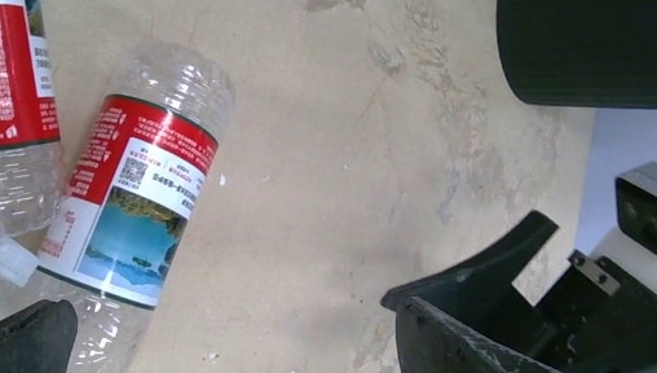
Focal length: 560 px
### Compute the depth of pixel column 215, row 187 in camera coordinates. In centimeters, please. Reply in plain English.
The depth is 35.3 cm.

### Between pixel column 51, row 128 and pixel column 212, row 254, what's closest to the camera? Reply in plain English.
Closer: pixel column 51, row 128

### Quick one: depth of pixel column 495, row 315? In centimeters, please. Reply in plain English.
Roughly 38.1 cm from the viewpoint.

### Estimate the camera's range to pixel column 457, row 280. In centimeters, please. Reply in plain English.
It's about 36.7 cm away.

### Could you estimate how far pixel column 643, row 227 is from the camera? In centimeters, please. Reply in plain English.
I'd say 33.5 cm.

### distance pixel column 457, row 280 and pixel column 307, row 4
In centimeters, please. Reply in plain English.
Just about 21.5 cm.

### How far away does pixel column 307, row 4 sit from the point where this was shot? In centimeters, please. Reply in plain English.
Its depth is about 40.2 cm.

